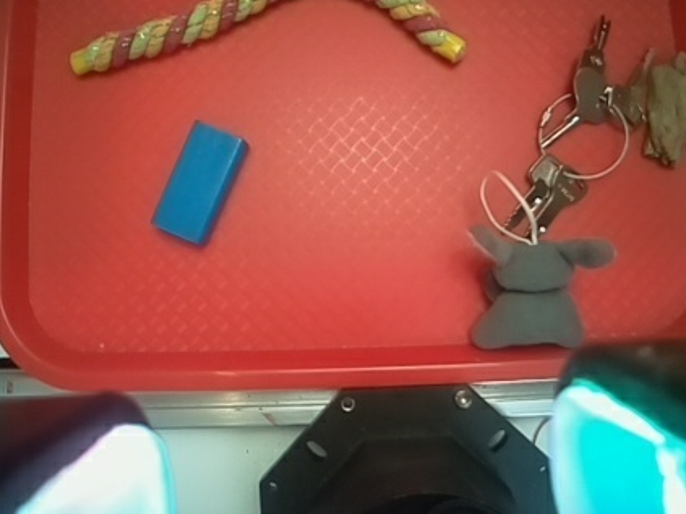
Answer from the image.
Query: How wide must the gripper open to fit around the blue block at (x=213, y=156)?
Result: 3.0 centimetres
